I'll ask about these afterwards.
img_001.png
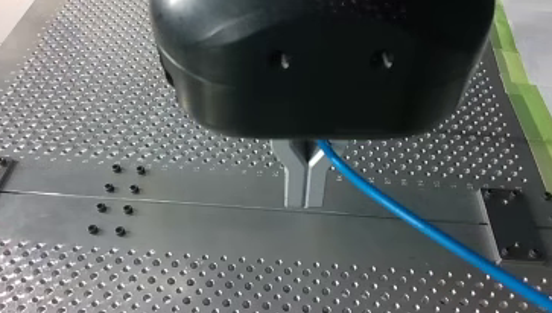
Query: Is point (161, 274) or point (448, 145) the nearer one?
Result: Closer: point (161, 274)
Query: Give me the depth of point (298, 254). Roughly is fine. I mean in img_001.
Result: Roughly 20 inches.
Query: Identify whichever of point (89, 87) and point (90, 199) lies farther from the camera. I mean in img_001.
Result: That's point (89, 87).
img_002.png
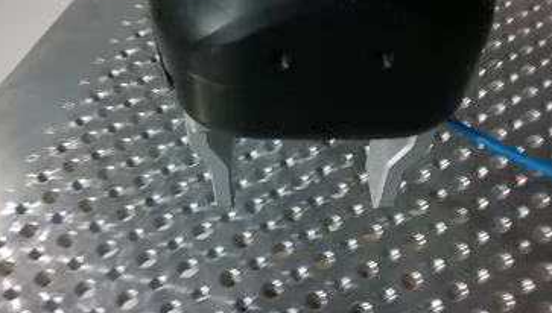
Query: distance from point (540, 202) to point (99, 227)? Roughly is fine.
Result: About 9 inches apart.
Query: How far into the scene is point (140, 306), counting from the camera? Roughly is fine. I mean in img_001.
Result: It's 18 inches away.
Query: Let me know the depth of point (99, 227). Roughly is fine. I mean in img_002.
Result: Looks like 9 inches.
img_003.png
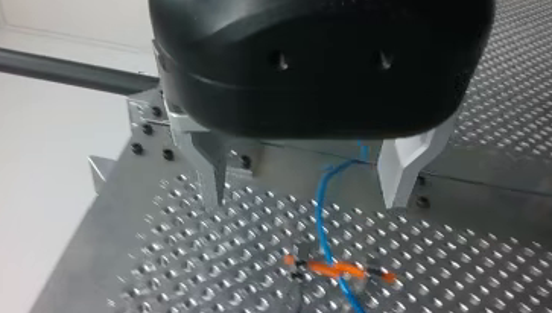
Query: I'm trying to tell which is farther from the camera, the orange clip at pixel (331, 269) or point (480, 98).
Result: That's point (480, 98).
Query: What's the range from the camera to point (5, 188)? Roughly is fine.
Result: I'd estimate 51 inches.
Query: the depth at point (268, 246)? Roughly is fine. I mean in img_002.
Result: 9 inches from the camera.
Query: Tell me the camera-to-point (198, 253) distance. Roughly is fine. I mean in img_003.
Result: Somewhere near 14 inches.
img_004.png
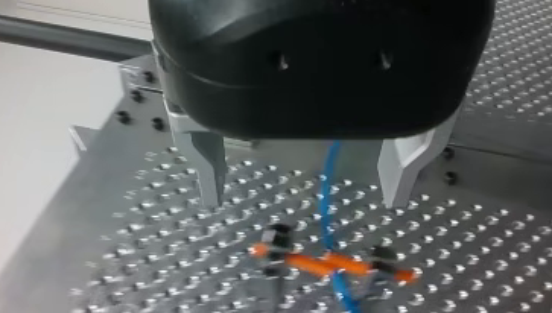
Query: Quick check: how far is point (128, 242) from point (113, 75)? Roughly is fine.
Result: approx 56 inches
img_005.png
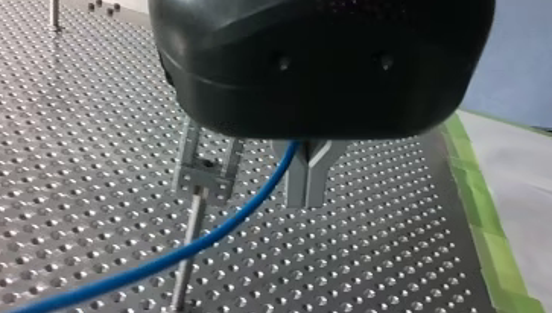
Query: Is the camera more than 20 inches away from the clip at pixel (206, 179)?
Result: No
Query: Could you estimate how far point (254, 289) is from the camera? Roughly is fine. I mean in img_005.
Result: 13 inches, roughly.
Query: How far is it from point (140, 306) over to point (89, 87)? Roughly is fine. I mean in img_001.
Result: Around 14 inches, point to point.
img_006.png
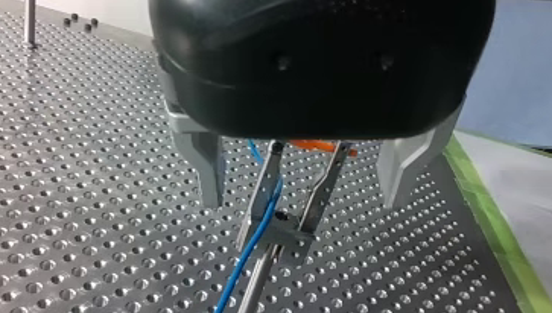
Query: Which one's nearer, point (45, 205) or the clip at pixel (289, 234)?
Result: The clip at pixel (289, 234) is in front.
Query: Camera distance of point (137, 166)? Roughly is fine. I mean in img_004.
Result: The depth is 14 inches.
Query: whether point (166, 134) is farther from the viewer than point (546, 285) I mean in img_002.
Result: Yes
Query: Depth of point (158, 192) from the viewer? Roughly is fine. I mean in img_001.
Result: It's about 22 inches away.
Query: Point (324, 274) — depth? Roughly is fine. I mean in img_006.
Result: Its depth is about 14 inches.
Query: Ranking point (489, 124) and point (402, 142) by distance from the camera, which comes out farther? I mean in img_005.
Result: The farther one is point (489, 124).
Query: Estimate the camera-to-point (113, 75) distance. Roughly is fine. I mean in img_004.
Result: It's roughly 63 inches from the lens.
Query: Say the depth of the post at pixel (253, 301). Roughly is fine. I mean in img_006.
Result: About 9 inches.
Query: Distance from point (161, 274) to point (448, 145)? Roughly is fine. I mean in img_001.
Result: My estimate is 16 inches.
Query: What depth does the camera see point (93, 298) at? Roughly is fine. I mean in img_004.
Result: Maybe 11 inches.
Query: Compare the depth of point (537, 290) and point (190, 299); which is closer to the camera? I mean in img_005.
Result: Point (190, 299).
